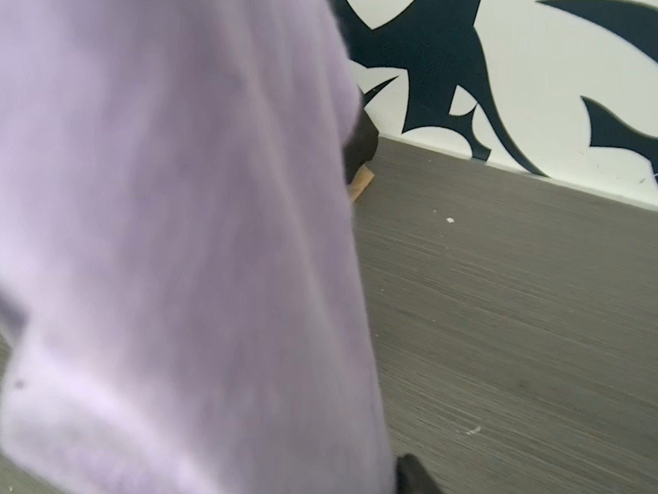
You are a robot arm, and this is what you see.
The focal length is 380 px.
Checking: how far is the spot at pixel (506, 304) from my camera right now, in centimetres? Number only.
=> 37.2
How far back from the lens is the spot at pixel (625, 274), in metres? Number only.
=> 0.397
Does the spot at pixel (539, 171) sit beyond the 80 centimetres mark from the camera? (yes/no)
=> no
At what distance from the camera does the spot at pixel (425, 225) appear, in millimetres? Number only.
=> 430
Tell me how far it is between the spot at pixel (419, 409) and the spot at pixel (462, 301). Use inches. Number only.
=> 4.4
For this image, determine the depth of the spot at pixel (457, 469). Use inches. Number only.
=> 11.1
